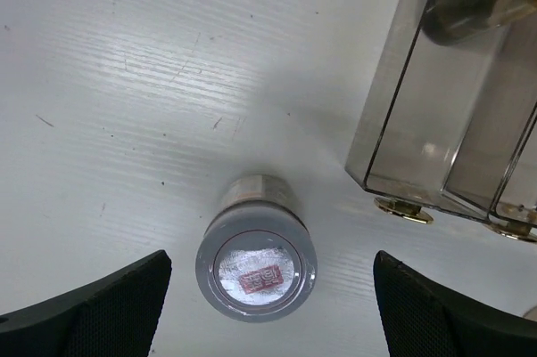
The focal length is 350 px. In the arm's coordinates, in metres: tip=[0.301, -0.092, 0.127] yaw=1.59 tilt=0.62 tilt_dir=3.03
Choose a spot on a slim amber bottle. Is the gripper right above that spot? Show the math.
Slim amber bottle: pixel (453, 20)
Going straight down, the gripper lands at: (267, 238)
Gap right in the picture ≈ 0.113 m
Gap up in the picture ≈ 0.113 m
Picture right, in the arm's axes = (cos(yaw), sin(yaw)) = (cos(1.59), sin(1.59)) = (-0.019, 1.000)
Picture up, in the arm's axes = (-sin(yaw), cos(yaw)) = (-1.000, -0.019)
Move = gap right × picture right + gap up × picture up = 0.113 × (-0.019, 1.000) + 0.113 × (-1.000, -0.019) = (-0.115, 0.111) m
Target = tip + move = (0.301, -0.092) + (-0.115, 0.111) = (0.186, 0.019) m
Distance to move = √((-0.115)² + 0.111²) = 0.160 m
Lined up (within 0.02 m)? 0.160 ≥ 0.02, so no
